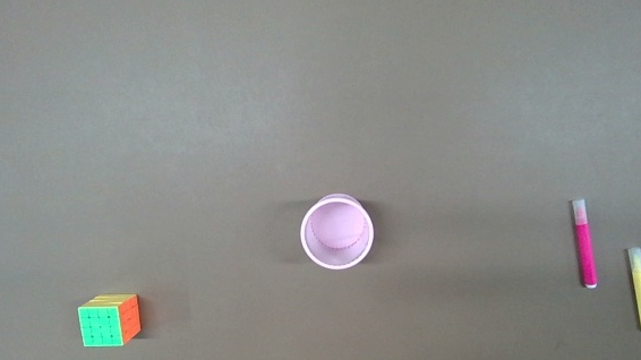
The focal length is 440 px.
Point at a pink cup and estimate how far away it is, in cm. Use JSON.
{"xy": [336, 229], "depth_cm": 63.6}
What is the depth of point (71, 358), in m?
0.70
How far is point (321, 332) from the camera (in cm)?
67.4
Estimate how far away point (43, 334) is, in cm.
69.5
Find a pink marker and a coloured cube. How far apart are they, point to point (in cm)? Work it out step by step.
Pink marker: at (578, 204), depth ~ 61.7 cm
Coloured cube: at (110, 316), depth ~ 62.1 cm
Offset in the image plane ~ 68.2 cm
Depth offset = 62.1 - 61.7 = 0.4 cm
Straight-line distance = sqrt(offset in the image plane**2 + depth offset**2) = sqrt(68.2**2 + 0.4**2) = 68.2 cm
